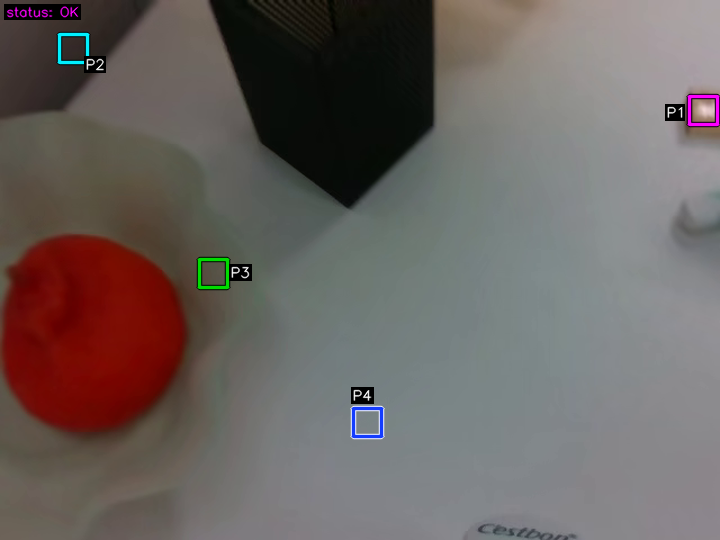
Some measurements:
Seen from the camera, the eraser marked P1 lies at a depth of 34.9 centimeters.
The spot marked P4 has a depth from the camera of 31.0 centimeters.
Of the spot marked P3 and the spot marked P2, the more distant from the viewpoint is the spot marked P2.
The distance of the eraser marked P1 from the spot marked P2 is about 38.6 centimeters.
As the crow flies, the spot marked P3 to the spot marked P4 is 9.6 centimeters.
